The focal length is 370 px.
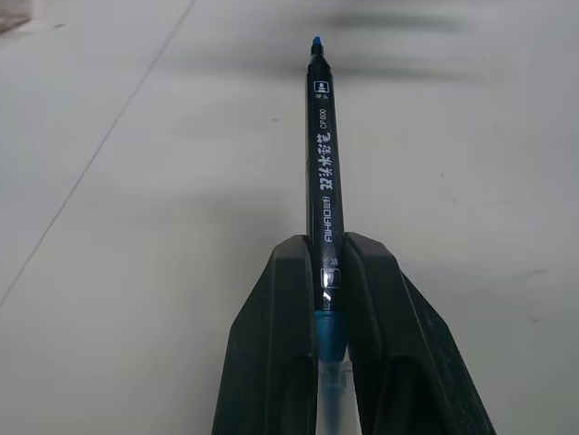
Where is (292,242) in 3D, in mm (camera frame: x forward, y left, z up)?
(91, -1, -6)

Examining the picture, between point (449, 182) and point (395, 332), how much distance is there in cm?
12.9

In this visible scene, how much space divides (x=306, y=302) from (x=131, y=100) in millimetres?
246

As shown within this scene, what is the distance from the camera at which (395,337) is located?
0.200 ft

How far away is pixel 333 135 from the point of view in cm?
10.8

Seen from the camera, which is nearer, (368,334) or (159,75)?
(368,334)

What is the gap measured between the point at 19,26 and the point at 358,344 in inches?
17.01

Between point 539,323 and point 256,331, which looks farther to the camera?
point 539,323

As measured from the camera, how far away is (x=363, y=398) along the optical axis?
0.225 feet

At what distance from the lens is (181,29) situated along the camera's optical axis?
288 millimetres

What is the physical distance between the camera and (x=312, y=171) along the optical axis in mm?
102

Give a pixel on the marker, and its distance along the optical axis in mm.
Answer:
(324,161), 103 mm

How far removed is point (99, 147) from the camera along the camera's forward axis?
243mm

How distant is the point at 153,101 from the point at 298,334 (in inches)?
9.31

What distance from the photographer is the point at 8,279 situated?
20.5 cm

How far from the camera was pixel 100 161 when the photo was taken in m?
0.235

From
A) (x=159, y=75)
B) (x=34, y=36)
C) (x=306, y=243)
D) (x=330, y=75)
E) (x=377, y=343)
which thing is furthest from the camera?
(x=34, y=36)

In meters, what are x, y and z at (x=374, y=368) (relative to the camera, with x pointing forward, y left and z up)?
(0.062, -0.015, -0.026)
